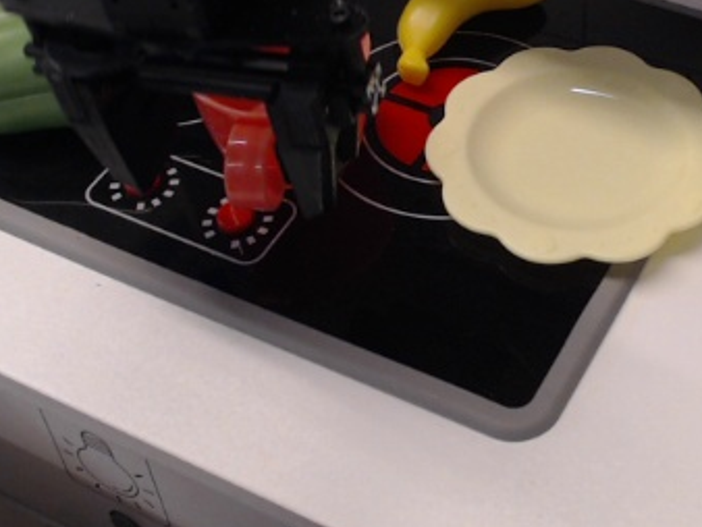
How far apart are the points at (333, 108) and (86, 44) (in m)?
0.071
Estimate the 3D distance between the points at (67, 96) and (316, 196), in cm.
7.1
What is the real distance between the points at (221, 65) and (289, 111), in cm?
2.7
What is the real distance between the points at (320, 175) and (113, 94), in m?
0.063
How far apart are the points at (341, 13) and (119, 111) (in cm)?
8.0
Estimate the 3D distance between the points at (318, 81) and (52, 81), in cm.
7.5
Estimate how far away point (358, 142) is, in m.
0.361
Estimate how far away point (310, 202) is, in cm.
35.1
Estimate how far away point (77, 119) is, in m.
0.346
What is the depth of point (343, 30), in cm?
31.0
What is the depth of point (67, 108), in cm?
34.3
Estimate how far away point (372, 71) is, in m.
0.325
